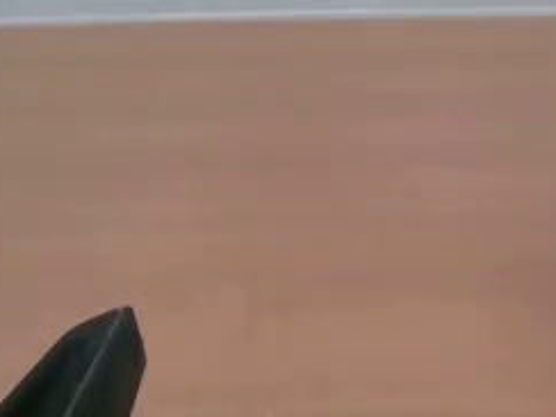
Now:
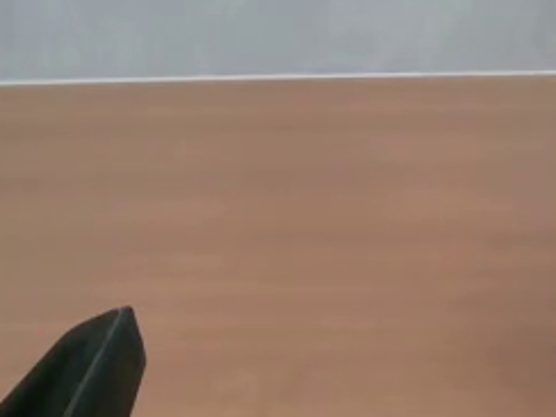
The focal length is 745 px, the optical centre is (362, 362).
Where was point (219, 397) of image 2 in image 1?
[202, 313]
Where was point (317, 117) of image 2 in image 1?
[314, 51]
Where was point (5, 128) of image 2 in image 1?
out of view
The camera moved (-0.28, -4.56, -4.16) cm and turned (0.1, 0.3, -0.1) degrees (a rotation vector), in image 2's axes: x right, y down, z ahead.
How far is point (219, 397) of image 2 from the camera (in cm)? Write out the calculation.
Same point in image 1: (202, 313)
Lens distortion: small
With the camera's turn undone = (202, 313) rotated by (-0.1, -0.3, 0.1) degrees = (198, 314)
Disparity in y = 314 - 397 = -83 px
Pixels from centre = 314 - 362 = -48 px
Depth = (focal length * move down - pixels from centre * move ahead) / disparity = (745 * (-4.56) - (-48) * (-4.16)) / (-83) = (-3397.2 - 199.68) / (-83) = -3596.88 / (-83) = 43.3 cm
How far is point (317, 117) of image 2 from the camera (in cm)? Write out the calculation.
Same point in image 1: (314, 51)
Lens distortion: small
With the camera's turn undone = (314, 51) rotated by (-0.1, -0.3, 0.1) degrees = (311, 52)
Disparity in y = 52 - 117 = -65 px
Pixels from centre = 52 - 362 = -310 px
Depth = (focal length * move down - pixels from centre * move ahead) / disparity = (745 * (-4.56) - (-310) * (-4.16)) / (-65) = (-3397.2 - 1289.6) / (-65) = -4686.8 / (-65) = 72.1 cm
